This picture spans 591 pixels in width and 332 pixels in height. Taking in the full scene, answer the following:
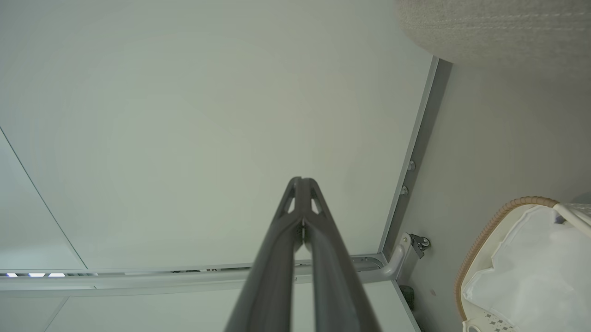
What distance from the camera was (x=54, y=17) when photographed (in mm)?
482

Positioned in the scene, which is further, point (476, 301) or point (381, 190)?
point (381, 190)

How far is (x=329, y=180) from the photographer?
75.6cm

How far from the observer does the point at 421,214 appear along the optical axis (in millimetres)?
779

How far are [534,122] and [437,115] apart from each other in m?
0.28

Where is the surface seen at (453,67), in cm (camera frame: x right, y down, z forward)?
(44.4, -27.3, 61.8)

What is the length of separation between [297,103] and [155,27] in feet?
1.26

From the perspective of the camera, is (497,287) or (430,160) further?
(430,160)

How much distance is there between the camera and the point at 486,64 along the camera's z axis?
0.23 meters

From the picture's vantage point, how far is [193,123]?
2.071ft

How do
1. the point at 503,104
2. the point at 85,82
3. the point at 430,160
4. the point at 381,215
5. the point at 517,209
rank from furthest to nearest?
1. the point at 381,215
2. the point at 430,160
3. the point at 85,82
4. the point at 503,104
5. the point at 517,209

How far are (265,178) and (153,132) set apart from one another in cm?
34.8

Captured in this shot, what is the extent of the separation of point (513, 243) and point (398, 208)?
559 millimetres

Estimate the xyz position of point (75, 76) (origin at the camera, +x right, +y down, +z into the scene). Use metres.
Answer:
(-0.552, -0.223, 0.543)

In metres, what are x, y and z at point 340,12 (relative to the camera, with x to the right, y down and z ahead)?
(0.109, -0.363, 0.532)

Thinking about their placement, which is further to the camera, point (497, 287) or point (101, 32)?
point (101, 32)

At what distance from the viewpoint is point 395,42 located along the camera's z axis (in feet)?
1.86

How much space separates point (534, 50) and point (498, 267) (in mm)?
401

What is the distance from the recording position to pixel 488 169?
52.3 cm

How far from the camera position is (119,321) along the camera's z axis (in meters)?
0.69

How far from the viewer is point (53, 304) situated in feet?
2.34

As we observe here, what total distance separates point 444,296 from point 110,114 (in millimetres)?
1095

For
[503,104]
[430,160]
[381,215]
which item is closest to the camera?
[503,104]
